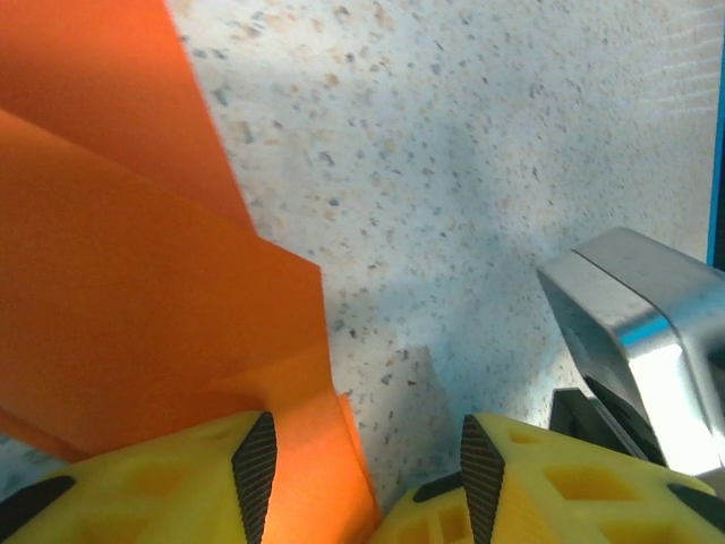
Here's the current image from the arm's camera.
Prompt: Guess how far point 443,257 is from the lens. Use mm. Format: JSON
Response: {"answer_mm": 145}

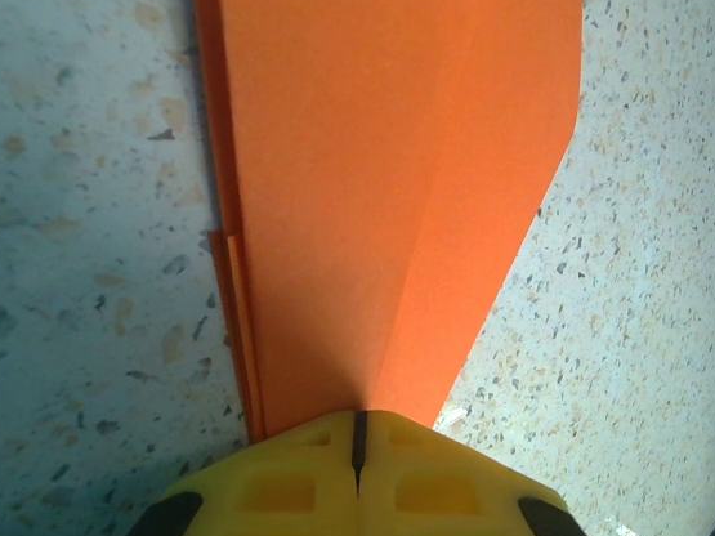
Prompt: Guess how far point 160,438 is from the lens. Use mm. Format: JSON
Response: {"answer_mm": 71}

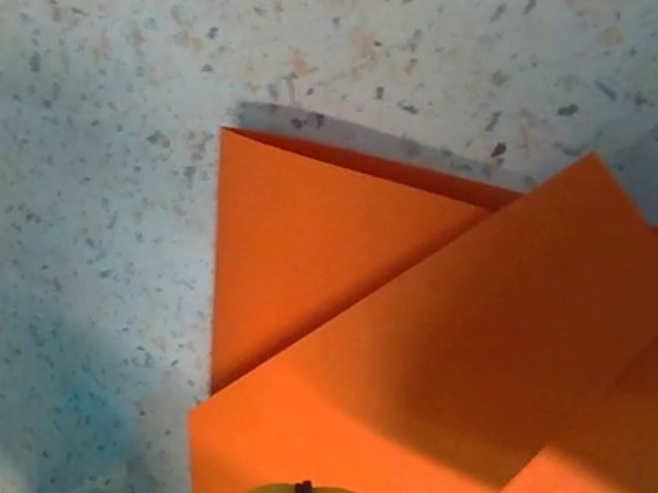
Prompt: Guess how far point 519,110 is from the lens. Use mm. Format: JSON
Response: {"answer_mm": 92}

